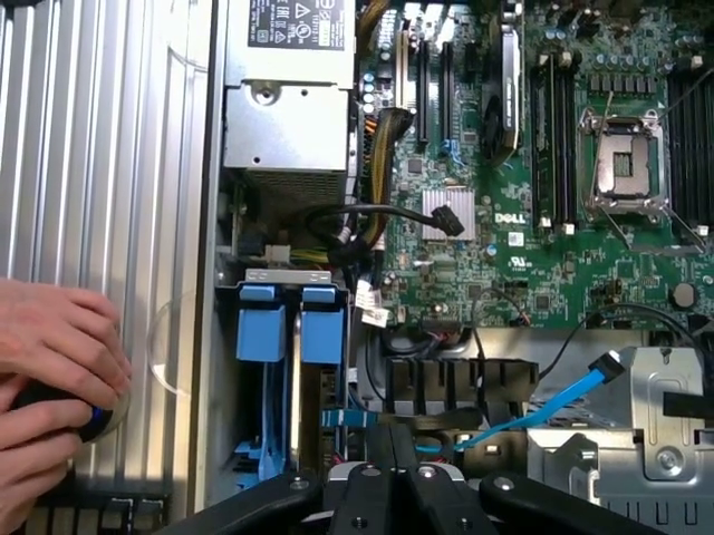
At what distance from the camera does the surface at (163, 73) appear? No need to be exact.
The camera is 40cm from the surface at (163, 73).
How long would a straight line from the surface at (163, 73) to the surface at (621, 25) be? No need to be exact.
It's about 42cm.
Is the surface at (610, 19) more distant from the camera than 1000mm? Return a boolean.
False
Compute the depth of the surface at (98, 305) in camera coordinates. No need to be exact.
Roughly 34cm from the viewpoint.
